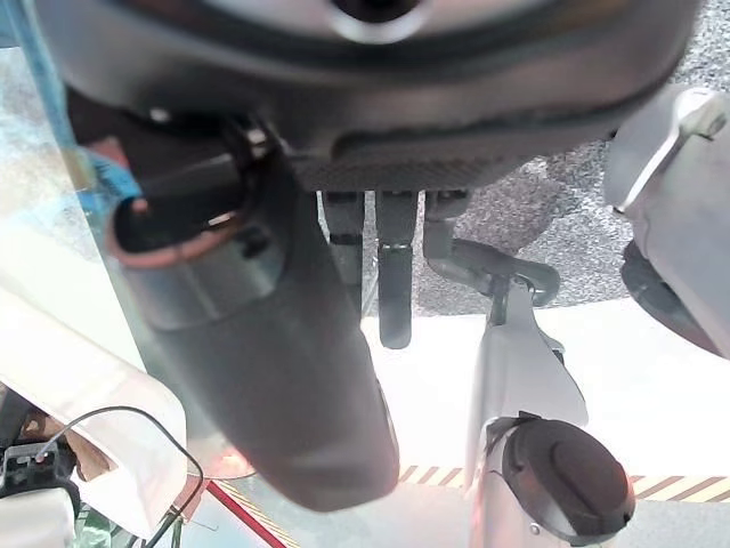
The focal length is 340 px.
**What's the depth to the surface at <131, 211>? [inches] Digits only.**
2.4

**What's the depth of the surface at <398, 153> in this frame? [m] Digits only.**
0.064

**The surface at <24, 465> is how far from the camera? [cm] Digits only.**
36.9

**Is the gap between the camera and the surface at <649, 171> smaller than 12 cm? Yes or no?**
No

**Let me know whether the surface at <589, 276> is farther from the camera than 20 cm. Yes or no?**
Yes

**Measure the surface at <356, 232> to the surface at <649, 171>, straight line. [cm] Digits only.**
21.6

